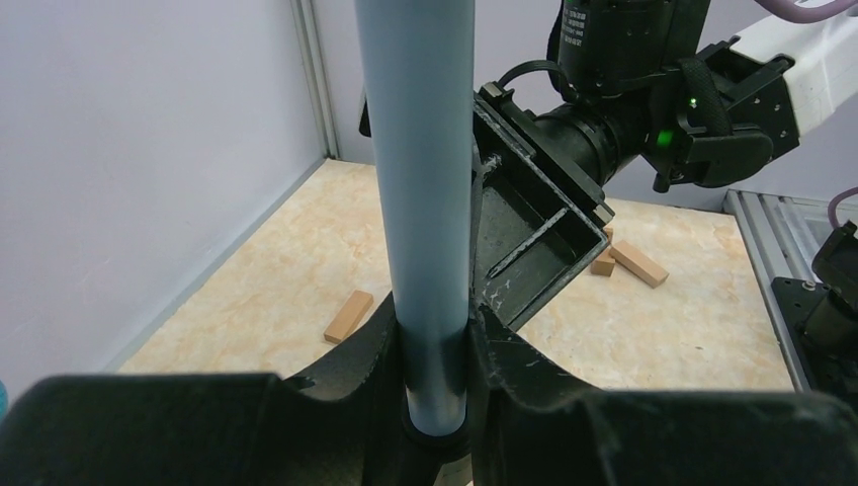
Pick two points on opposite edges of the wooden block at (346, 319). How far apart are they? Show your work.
Physical span ≈ 7.6 cm
Edges: (330, 342), (366, 293)
Span in the image = √((366 - 330)² + (342 - 293)²) = 61 px
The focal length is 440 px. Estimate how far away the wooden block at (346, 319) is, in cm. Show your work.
Depth = focal length · physical span / span in the image = 440 · 7.6 / 61 = 54.8 cm
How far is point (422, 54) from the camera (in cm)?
6.2
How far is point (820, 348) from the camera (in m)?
0.46
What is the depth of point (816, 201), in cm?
68.1
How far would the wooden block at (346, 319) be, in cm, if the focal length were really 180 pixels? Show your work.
Depth = focal length · physical span / span in the image = 180 · 7.6 / 61 = 22.4 cm
